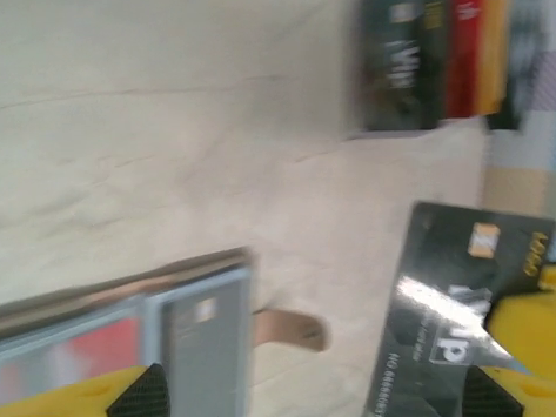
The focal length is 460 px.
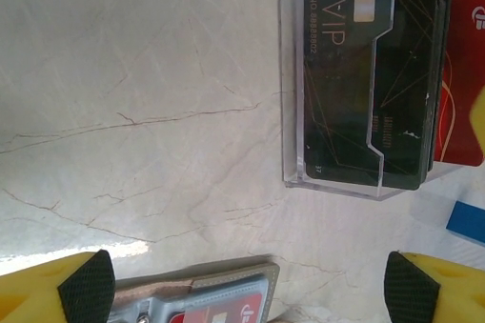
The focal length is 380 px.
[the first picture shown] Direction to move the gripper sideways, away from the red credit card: left.
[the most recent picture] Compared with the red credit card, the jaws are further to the left in the image.
